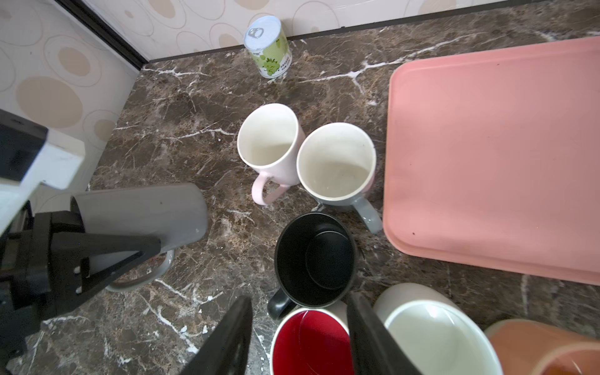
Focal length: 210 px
Imagine showing someone this image flipped left-to-right; which object would they see farther right, the white mug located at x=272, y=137 or the orange cup? Answer in JSON. -> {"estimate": "the white mug"}
To slide the orange cup away from the white mug, which way do I push it, right or left, from the camera's view? Answer in JSON. -> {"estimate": "right"}
If they were exactly equal in size, which would fill more of the frame: the white mug or the orange cup? Answer in JSON. -> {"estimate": "the orange cup"}
Suppose a radar at the camera lens pinged once. Would the echo off the orange cup arrive before the echo off the white mug? Answer in JSON. -> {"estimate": "yes"}
In top-left-origin pixel coordinates, would checking whether the y of the orange cup is below the y of the white mug numerically return true? Answer in JSON. -> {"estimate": "no"}
